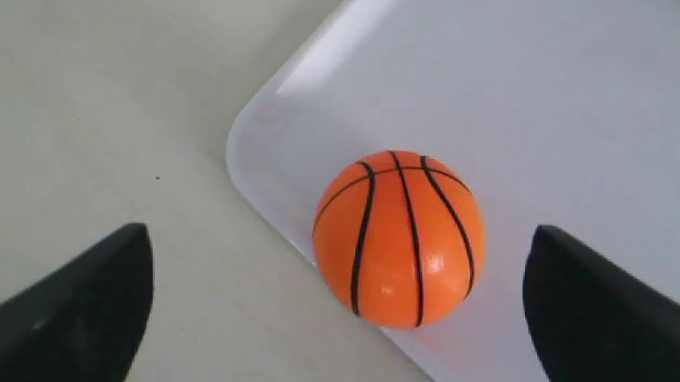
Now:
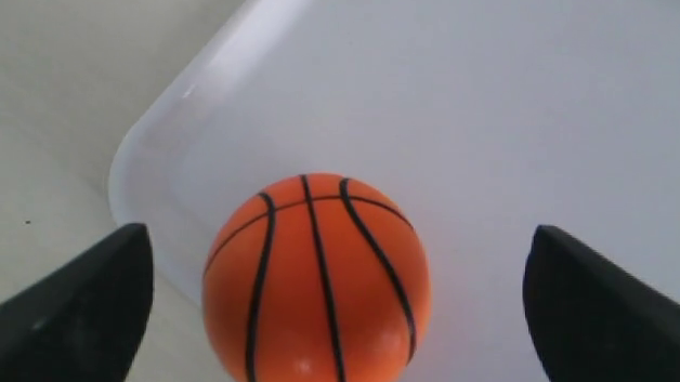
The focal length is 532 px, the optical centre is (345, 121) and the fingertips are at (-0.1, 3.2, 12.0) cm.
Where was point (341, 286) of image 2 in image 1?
[425, 235]
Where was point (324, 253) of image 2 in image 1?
[412, 209]
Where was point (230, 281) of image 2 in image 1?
[339, 226]
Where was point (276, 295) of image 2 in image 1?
[375, 239]
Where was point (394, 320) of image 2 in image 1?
[461, 264]
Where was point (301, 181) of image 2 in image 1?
[391, 154]
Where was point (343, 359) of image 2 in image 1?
[423, 290]
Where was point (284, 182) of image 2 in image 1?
[377, 155]
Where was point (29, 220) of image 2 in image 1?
[159, 176]
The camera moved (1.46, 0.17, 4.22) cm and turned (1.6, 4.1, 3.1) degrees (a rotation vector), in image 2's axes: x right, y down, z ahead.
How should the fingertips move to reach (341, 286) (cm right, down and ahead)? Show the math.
Match in image 1: (425, 235)
Lens distortion: small
With the camera's turn undone = (425, 235) rotated by (-1.6, -4.1, -3.1) degrees = (393, 246)
Parallax in x = 393 - 341 = 52 px
Pixels from centre = 393 - 345 = 48 px
Depth = (focal length * move right - pixels from centre * move ahead) / parallax = (532 * 1.46 - 48 * 4.22) / 52 = (776.72 - 202.56) / 52 = 574.16 / 52 = 11.0 cm
Right of the camera = (x - centre x) * depth / focal length = (341 - 345) * 11.0 / 532 = -0.1 cm
Down from the camera = (y - centre y) * depth / focal length = (286 - 121) * 11.0 / 532 = 3.4 cm
From the fingertips = (right, down, depth) - fingertips = (-0.1, 3.4, 11.0) - (-0.1, 3.2, 12.0) = (0.0, 0.2, -1.0) cm
Would closing now pinch that exact spot? yes
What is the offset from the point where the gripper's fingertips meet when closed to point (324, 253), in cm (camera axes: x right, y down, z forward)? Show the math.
Match in image 1: (412, 209)
Lens distortion: small
With the camera's turn undone = (412, 209) rotated by (-1.6, -4.1, -3.1) degrees = (379, 221)
Parallax in x = 379 - 324 = 55 px
Pixels from centre = 379 - 345 = 34 px
Depth = (focal length * move right - pixels from centre * move ahead) / parallax = (532 * 1.46 - 34 * 4.22) / 55 = (776.72 - 143.48) / 55 = 633.24 / 55 = 11.5 cm
Right of the camera = (x - centre x) * depth / focal length = (324 - 345) * 11.5 / 532 = -0.5 cm
Down from the camera = (y - centre y) * depth / focal length = (253 - 121) * 11.5 / 532 = 2.9 cm
From the fingertips = (right, down, depth) - fingertips = (-0.5, 2.9, 11.5) - (-0.1, 3.2, 12.0) = (-0.4, -0.3, -0.5) cm
Would closing now pinch that exact spot? yes
